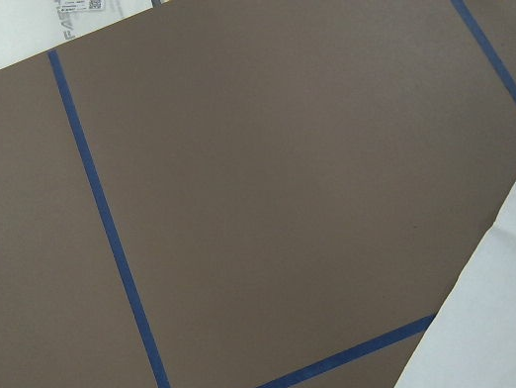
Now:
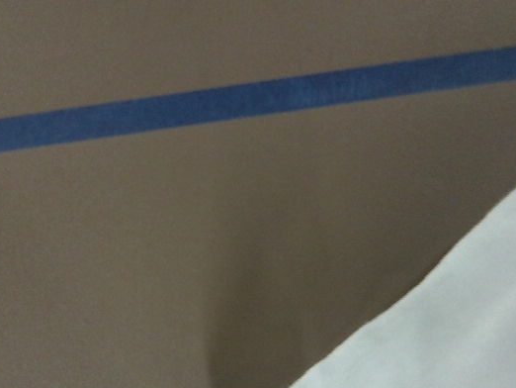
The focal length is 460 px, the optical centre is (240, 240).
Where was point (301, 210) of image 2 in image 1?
out of view
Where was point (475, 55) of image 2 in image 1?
[364, 343]
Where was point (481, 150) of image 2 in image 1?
[378, 376]
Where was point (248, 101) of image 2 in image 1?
[290, 379]
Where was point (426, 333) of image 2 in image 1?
out of view
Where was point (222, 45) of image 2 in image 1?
[276, 362]
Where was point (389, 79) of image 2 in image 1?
[337, 359]
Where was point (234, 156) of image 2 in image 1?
out of view
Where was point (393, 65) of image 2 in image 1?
[337, 354]
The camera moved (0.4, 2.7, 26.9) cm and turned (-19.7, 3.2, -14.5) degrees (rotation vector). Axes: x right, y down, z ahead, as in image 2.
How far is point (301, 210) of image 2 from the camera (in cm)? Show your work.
Match in image 1: out of view, so can't triangulate
Depth by eye ≈ 14.3 cm
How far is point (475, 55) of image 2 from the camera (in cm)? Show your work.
Match in image 1: (364, 343)
Lens distortion: small
With the camera's turn undone = (364, 343) rotated by (19.7, -3.2, 14.5) degrees = (325, 208)
Disparity in y = 208 − 55 = 153 px
Pixels from centre = 208 − 240 = -32 px
Depth = (focal length × move down − pixels from centre × move ahead) / disparity = (460 × 2.7 − (-32) × 26.9) / 153 = (1242 − (-860.8)) / 153 = 2102.8 / 153 = 13.7 cm
